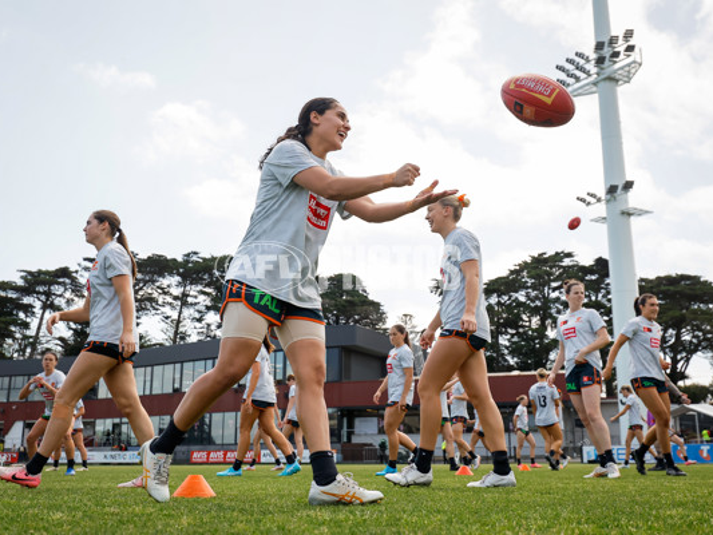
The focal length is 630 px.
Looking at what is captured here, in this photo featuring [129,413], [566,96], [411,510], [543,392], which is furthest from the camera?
[543,392]

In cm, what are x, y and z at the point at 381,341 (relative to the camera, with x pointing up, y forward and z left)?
(-534, 4541, -182)

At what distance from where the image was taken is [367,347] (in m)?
43.5

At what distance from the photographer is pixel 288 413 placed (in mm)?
14151

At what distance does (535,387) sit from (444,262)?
8.71 metres

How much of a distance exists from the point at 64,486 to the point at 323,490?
392 centimetres

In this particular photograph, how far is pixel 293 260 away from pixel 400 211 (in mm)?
713

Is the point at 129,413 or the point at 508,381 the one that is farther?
the point at 508,381

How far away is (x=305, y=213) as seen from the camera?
3661 millimetres

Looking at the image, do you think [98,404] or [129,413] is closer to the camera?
[129,413]

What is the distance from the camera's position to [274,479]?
25.4ft

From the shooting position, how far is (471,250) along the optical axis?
5.66m

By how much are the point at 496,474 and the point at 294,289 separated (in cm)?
293

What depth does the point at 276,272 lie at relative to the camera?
3476 millimetres

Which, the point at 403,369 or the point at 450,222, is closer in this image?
the point at 450,222

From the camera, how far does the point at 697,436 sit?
39.9 metres

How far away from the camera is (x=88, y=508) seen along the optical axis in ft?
11.1

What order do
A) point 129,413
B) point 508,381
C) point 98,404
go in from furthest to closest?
point 98,404, point 508,381, point 129,413

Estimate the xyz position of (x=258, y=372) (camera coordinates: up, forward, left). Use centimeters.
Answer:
(-158, 946, 147)

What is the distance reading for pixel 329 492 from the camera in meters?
3.30

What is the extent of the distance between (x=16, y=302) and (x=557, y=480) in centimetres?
6695

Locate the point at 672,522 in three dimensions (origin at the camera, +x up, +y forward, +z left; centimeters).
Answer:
(-113, 285, -140)

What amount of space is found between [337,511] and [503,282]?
55078 millimetres
